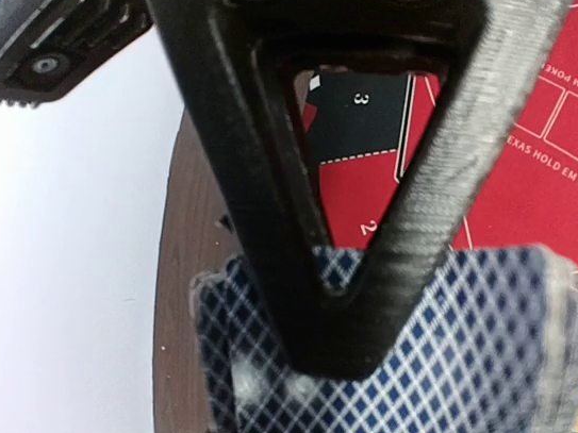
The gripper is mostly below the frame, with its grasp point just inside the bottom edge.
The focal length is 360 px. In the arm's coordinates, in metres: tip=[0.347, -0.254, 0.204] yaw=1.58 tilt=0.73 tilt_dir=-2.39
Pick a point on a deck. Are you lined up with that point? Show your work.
Deck: pixel (469, 395)
Spot straight below the gripper: (344, 417)
Offset right in the image ~ 0.038 m
Offset up in the image ~ 0.019 m
Image right, in the arm's axes = (cos(yaw), sin(yaw)) = (cos(1.58), sin(1.58)) = (-0.009, 1.000)
Image up, in the arm's axes = (-sin(yaw), cos(yaw)) = (-1.000, -0.009)
Move = offset right * image right + offset up * image up = 0.038 * (-0.009, 1.000) + 0.019 * (-1.000, -0.009) = (-0.019, 0.038) m
New position = tip + move = (0.347, -0.254) + (-0.019, 0.038) = (0.328, -0.216) m
Distance to move = sqrt((-0.019)**2 + 0.038**2) = 0.042 m
Lined up (within 0.02 m)? 0.042 >= 0.02, so no
